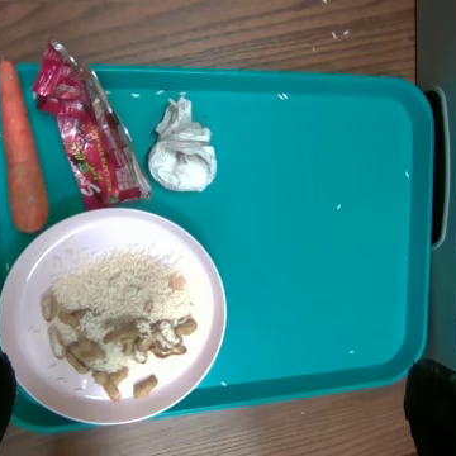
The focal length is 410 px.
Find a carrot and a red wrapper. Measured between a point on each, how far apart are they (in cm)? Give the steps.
Carrot: pixel (25, 177), depth ≈ 30.9 cm
Red wrapper: pixel (71, 96), depth ≈ 29.9 cm
Gap across the image ≈ 6.9 cm
Depth gap = 30.9 - 29.9 = 1.0 cm
Straight-line distance = √(gap across the image² + depth gap²) = √(6.9² + 1.0²) = 7.0 cm
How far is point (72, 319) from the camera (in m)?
0.341
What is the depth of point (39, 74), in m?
0.289
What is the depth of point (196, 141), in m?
0.335
